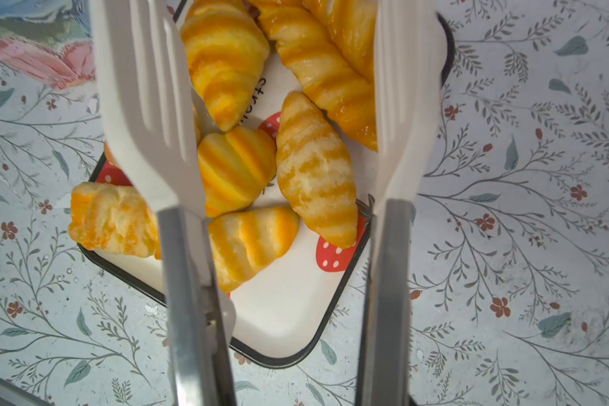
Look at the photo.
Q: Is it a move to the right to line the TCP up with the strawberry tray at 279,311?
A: Nope
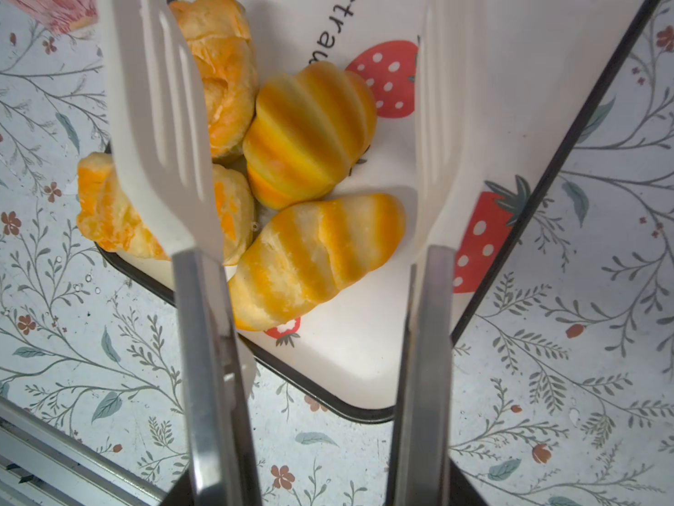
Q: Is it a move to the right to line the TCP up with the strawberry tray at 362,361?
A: Yep
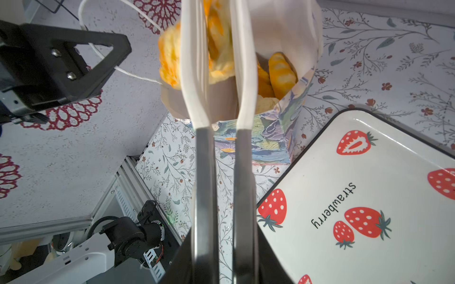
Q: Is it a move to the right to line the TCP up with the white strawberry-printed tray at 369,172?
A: Yep
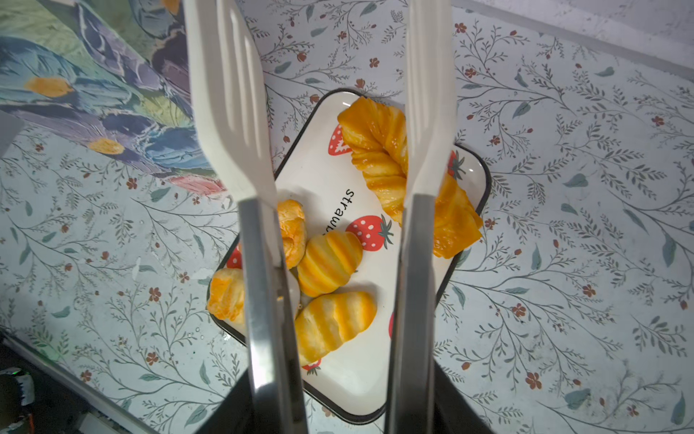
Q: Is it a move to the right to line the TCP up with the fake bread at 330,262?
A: Nope
